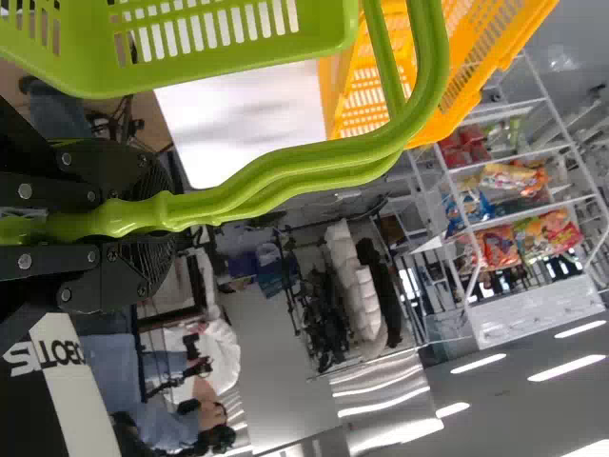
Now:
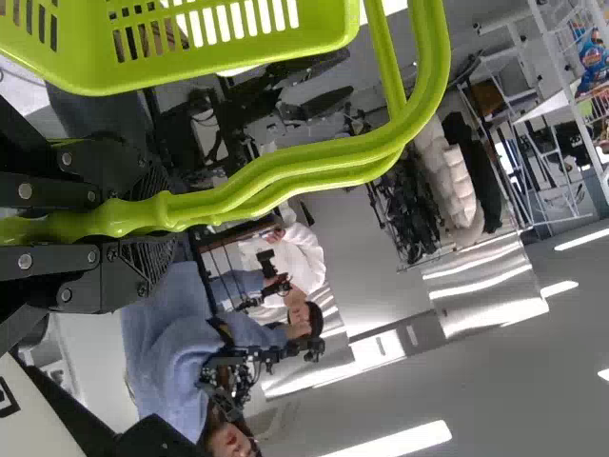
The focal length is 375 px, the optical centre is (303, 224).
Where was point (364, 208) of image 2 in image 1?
[281, 317]
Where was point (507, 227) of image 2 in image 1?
[406, 343]
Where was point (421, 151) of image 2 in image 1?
[337, 268]
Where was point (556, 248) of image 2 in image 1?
[451, 371]
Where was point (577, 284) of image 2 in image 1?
[469, 405]
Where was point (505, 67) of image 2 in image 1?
[406, 208]
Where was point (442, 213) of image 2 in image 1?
[351, 326]
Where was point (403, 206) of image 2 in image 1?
[318, 315]
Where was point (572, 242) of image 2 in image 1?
[465, 366]
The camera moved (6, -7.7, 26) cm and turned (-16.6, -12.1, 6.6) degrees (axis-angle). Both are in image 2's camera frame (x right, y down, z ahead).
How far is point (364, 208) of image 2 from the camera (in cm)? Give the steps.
Match in image 1: (281, 317)
Lens distortion: small
Corrected for the turn = (281, 317) rotated by (16.6, 12.1, -6.6) degrees = (365, 204)
Shift in y = 204 - 208 = -4 px, too small to triangulate
Depth ≈ 507.4 cm
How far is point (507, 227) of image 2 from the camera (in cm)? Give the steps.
Match in image 1: (406, 343)
Lens distortion: small
Corrected for the turn = (406, 343) rotated by (16.6, 12.1, -6.6) degrees = (499, 218)
Shift in y = 218 - 227 = -9 px, too small to triangulate
Depth ≈ 340.2 cm
